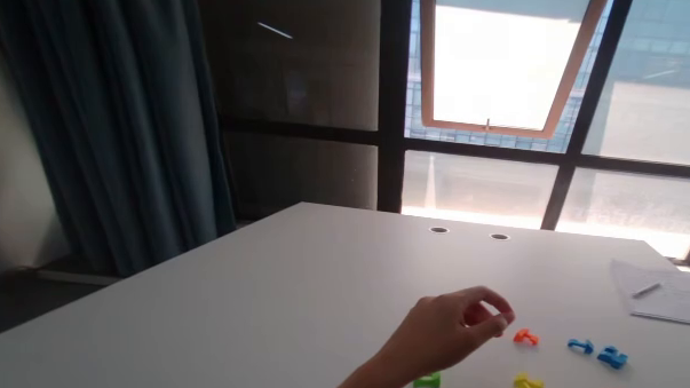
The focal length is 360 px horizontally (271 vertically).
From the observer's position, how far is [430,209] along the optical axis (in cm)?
180.6

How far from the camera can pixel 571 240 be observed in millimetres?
917

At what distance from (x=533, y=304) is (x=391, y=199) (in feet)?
3.987

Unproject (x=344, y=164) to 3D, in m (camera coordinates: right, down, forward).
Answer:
(0.012, -0.180, 1.882)

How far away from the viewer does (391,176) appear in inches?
69.99

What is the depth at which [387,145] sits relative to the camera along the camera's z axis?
1.764 m

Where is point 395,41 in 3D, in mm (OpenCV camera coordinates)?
(216, -762, 1565)

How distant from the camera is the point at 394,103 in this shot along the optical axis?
1.687 meters

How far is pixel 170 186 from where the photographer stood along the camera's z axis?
1922mm

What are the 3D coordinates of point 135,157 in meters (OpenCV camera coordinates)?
(-0.785, -0.159, 1.853)

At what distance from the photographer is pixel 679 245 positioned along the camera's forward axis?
144.1cm

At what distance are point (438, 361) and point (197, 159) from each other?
1838mm

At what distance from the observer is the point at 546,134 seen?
1.884 meters

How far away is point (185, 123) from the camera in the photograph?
1861 mm
